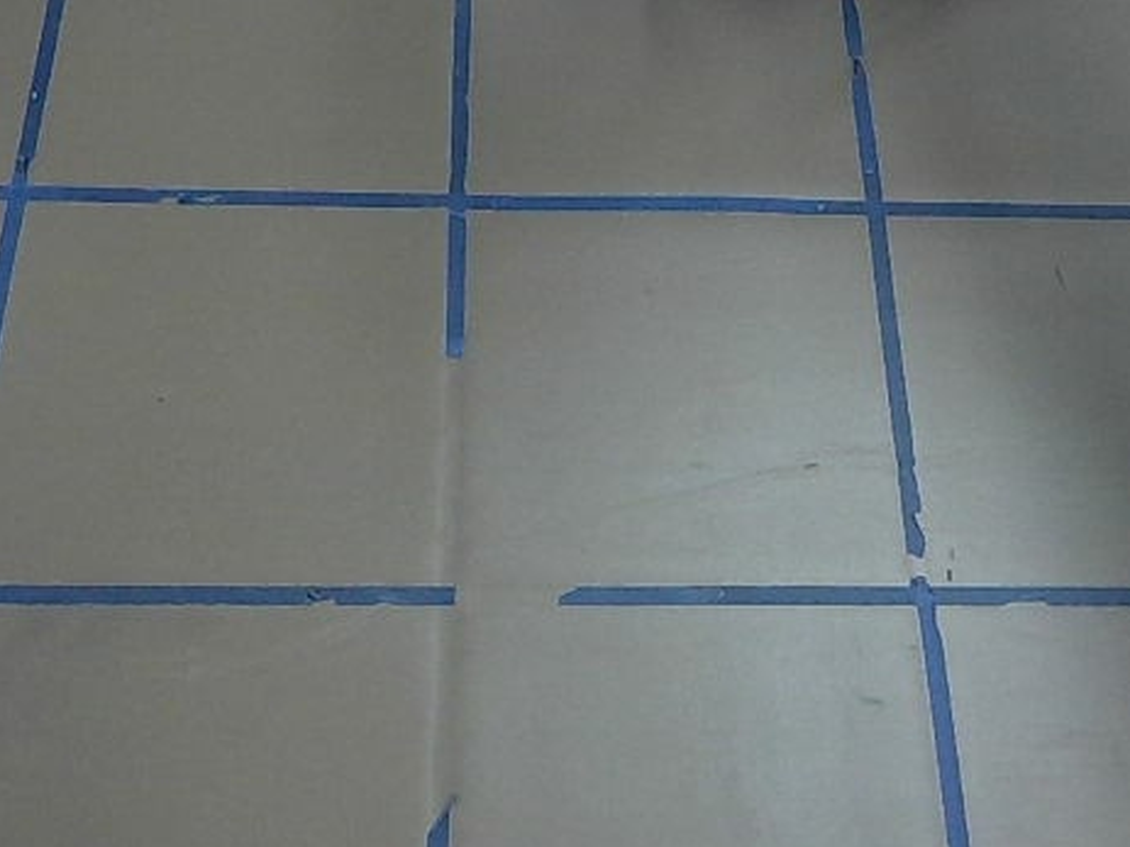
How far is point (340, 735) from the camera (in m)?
0.813
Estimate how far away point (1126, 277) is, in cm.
96.5
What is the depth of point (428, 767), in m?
0.807
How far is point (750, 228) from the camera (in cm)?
97.3
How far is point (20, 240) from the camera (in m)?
0.946
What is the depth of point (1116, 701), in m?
0.837
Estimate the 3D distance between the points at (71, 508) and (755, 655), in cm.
35.4
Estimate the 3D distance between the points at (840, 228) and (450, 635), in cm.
33.1
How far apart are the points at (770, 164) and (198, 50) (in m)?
0.348
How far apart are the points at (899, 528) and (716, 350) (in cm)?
13.9
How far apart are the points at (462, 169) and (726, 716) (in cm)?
35.0
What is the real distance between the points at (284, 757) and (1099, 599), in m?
0.414
